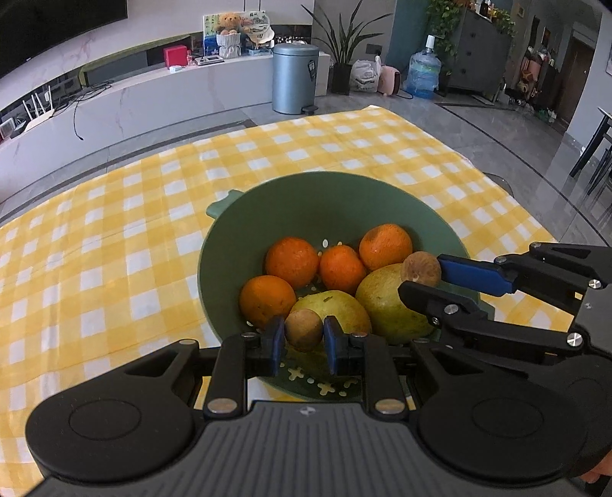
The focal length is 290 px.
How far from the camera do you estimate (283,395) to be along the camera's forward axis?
19.5 centimetres

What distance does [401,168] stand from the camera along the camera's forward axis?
0.411 meters

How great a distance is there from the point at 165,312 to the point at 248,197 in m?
0.128

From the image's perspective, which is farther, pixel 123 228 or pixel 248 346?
pixel 123 228

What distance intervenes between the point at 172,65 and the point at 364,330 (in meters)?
1.714

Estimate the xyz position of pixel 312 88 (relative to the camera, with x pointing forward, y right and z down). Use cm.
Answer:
(139.1, 3.0, -93.0)

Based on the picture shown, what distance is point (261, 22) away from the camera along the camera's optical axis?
129.2 centimetres

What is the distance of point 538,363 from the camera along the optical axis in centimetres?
7.4

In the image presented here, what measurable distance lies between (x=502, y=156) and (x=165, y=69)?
2161mm

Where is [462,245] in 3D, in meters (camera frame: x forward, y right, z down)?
(0.201, 0.122, -0.008)

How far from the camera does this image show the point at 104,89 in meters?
1.060

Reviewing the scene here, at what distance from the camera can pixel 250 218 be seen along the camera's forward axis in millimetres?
225

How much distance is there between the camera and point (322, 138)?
0.452m

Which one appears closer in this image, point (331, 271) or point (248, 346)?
point (248, 346)

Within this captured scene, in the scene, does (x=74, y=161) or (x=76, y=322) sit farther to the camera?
(x=74, y=161)

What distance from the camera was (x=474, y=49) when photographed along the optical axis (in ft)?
6.013

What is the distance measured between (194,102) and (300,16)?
3.081 feet

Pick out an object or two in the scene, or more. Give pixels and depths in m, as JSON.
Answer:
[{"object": "small brown round fruit", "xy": [303, 330], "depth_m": 0.141}]
